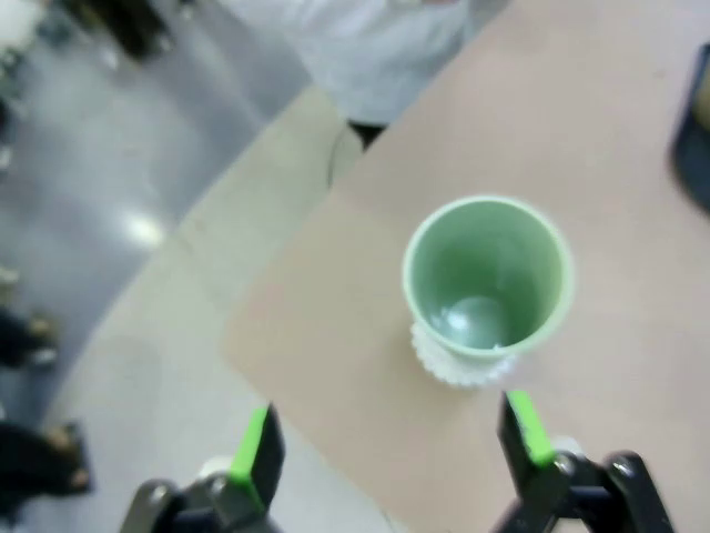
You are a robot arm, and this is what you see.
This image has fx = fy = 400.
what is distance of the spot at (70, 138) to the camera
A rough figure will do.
2.0 m
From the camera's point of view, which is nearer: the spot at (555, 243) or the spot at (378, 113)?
The spot at (555, 243)
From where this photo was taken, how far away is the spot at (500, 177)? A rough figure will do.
0.4 m
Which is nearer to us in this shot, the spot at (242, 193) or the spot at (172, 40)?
The spot at (242, 193)
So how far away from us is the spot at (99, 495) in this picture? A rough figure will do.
1.3 m
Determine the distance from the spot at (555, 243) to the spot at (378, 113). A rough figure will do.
0.6 m
